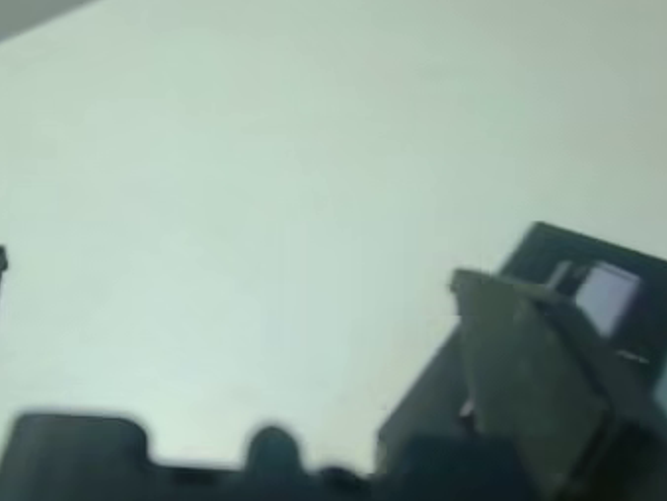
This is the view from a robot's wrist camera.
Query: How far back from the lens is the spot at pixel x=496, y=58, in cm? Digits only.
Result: 42
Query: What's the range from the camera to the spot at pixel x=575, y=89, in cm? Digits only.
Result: 38
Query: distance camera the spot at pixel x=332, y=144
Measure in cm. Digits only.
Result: 35
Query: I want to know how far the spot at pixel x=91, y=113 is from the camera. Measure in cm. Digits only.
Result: 41
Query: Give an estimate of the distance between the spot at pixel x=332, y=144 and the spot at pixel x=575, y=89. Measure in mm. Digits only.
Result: 146
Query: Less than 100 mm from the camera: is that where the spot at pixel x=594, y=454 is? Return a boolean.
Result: True
